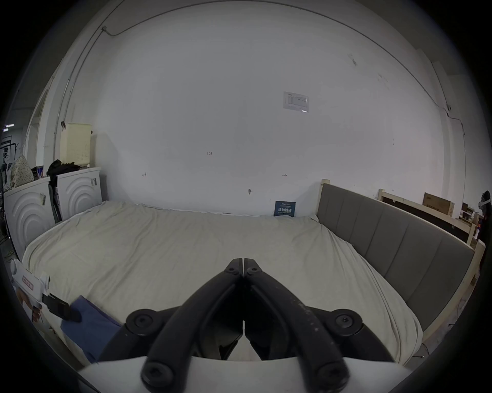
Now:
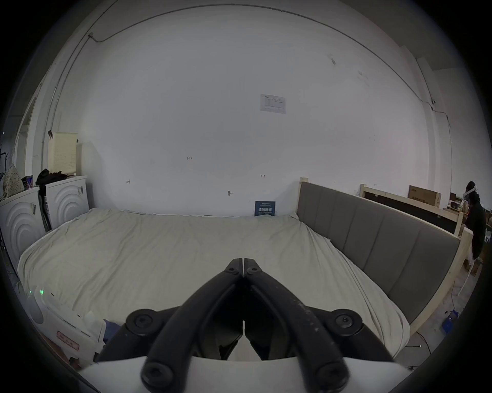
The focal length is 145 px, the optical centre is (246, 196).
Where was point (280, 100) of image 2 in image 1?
[303, 99]
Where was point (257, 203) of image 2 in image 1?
[277, 202]
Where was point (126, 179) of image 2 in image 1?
[143, 173]
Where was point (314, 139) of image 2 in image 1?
[337, 140]
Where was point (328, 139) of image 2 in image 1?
[350, 141]
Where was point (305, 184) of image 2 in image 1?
[327, 186]
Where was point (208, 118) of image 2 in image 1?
[230, 114]
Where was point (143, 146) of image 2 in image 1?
[161, 140]
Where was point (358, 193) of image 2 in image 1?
[377, 198]
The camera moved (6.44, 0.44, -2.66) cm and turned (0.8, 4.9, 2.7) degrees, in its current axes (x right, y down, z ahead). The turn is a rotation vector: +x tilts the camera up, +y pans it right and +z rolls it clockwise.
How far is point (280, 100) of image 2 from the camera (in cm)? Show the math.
Same point in image 1: (303, 99)
Lens distortion: too large to triangulate
Estimated depth: about 106.5 cm
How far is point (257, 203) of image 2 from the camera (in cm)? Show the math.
Same point in image 1: (277, 202)
Lens distortion: small
Corrected for the turn = (277, 202) rotated by (-0.8, -4.9, -2.7) degrees = (265, 203)
Parallax in x = 265 - 257 = 8 px, too small to triangulate
Estimated depth: about 123.4 cm
